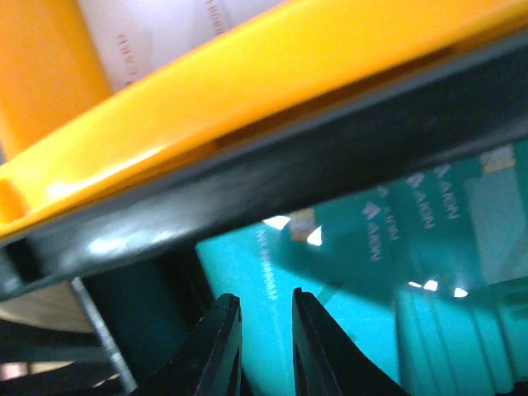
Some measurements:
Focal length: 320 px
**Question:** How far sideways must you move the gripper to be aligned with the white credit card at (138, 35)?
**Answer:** 4.2 centimetres to the left

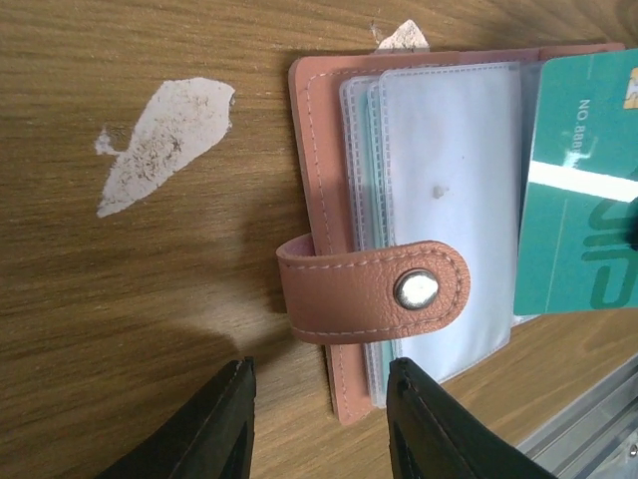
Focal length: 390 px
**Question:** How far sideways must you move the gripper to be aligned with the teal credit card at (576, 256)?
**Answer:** 8.5 centimetres to the right

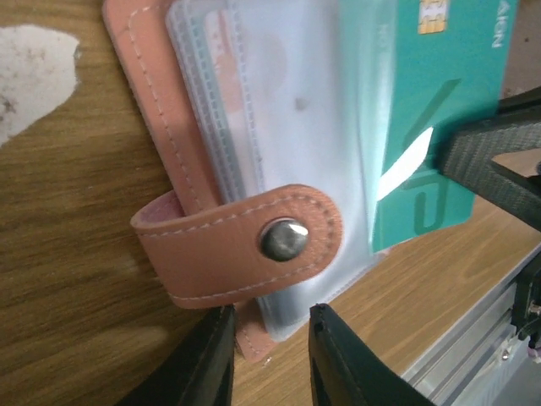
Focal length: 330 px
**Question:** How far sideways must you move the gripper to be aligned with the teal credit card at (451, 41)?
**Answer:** 5.2 centimetres to the right

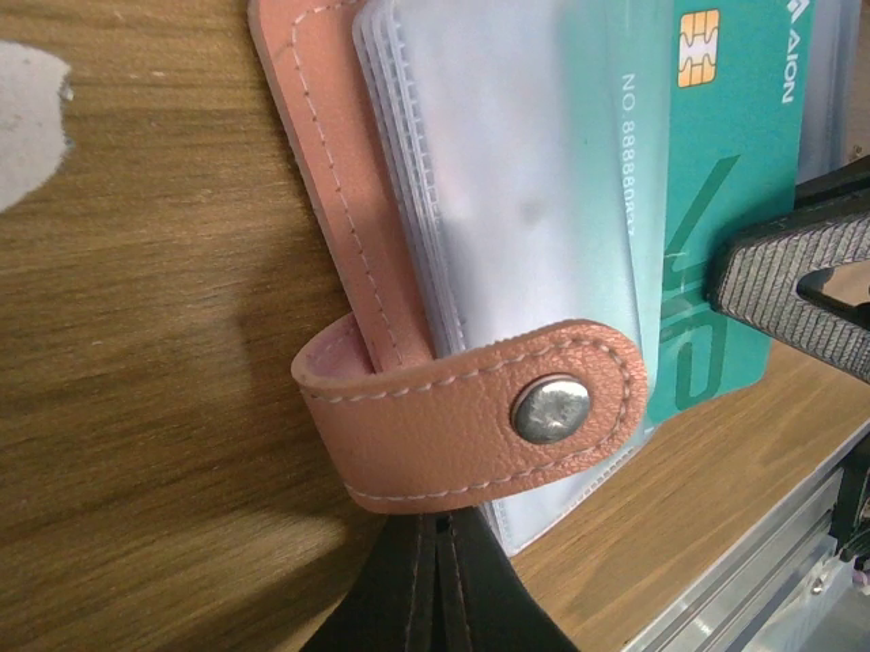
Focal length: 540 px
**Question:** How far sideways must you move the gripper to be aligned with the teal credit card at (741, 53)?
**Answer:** 5.2 centimetres to the right

